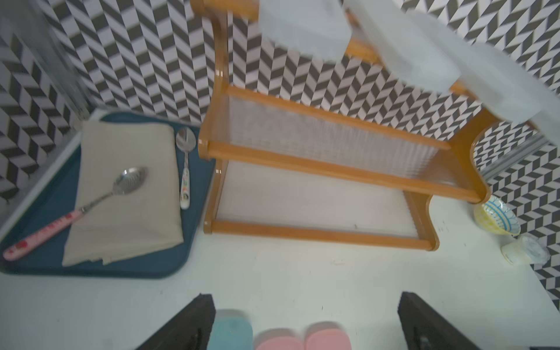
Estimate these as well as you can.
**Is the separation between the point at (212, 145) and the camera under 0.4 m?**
Yep

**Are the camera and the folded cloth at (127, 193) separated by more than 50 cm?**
Nope

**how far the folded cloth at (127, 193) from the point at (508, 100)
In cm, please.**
55.3 cm

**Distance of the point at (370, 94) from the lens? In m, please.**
0.461 m

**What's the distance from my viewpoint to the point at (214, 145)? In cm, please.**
25.1 cm

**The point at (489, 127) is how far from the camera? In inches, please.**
14.7 in

